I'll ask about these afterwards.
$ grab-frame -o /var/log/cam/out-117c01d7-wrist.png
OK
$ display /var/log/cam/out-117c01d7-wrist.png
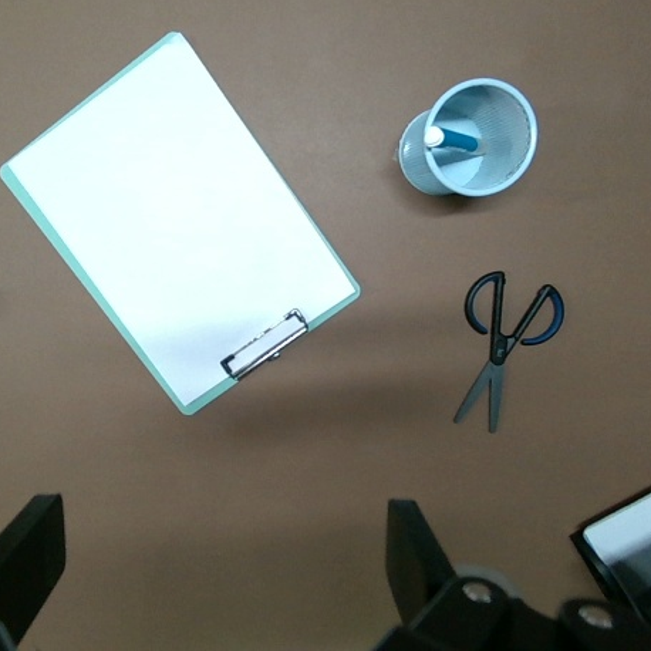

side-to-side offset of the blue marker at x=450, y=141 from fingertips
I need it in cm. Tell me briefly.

Should be 16.6 cm to the right.

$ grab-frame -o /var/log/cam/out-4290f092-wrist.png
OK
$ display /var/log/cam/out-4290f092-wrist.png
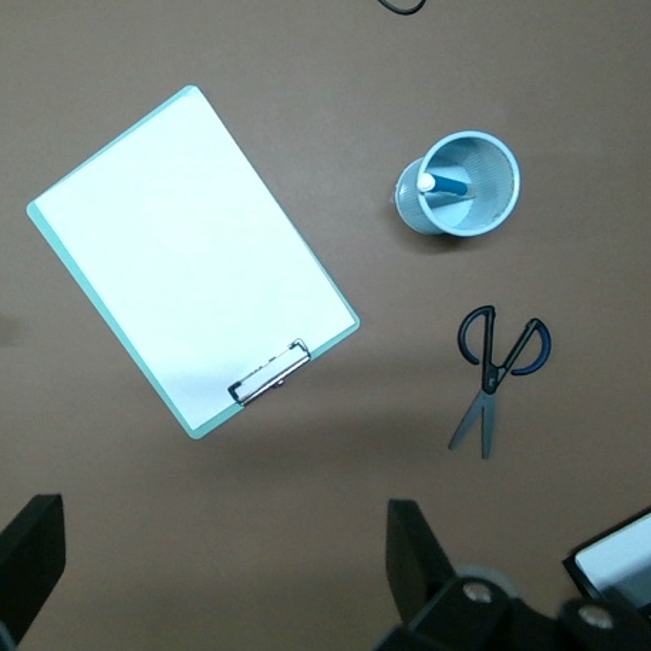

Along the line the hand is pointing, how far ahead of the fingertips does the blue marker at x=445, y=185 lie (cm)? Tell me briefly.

Looks like 35.2 cm.

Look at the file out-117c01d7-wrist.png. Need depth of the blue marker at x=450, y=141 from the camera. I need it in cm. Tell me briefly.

Approximately 45.0 cm.

